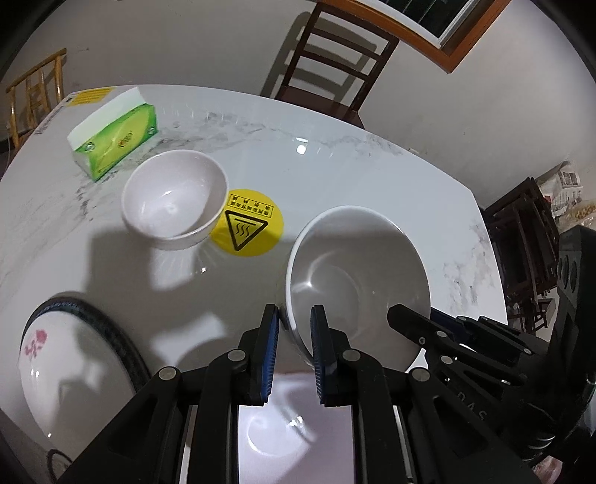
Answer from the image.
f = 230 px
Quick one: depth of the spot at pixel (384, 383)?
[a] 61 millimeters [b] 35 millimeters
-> [a]
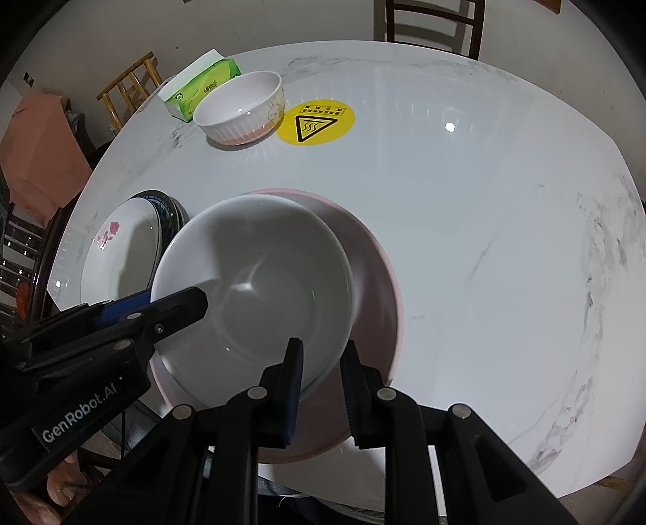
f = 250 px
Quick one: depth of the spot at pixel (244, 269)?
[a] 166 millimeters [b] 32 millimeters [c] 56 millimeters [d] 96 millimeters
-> [a]
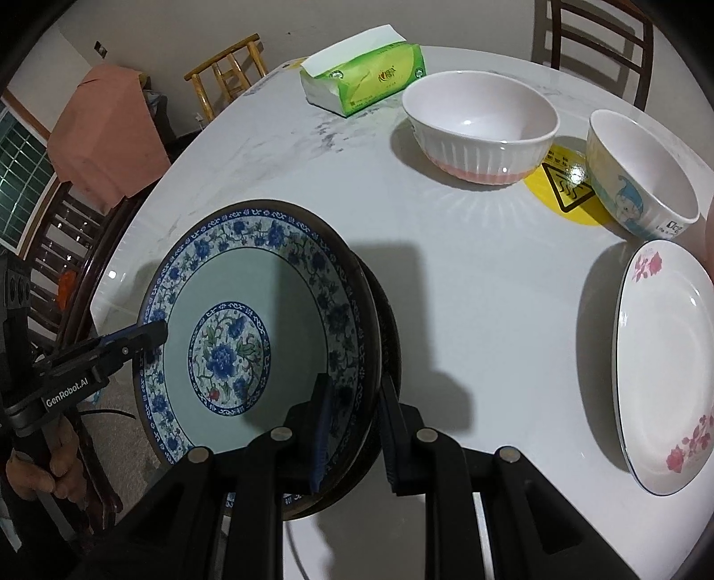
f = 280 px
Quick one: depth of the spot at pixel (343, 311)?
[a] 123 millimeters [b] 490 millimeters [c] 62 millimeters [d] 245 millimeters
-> [a]
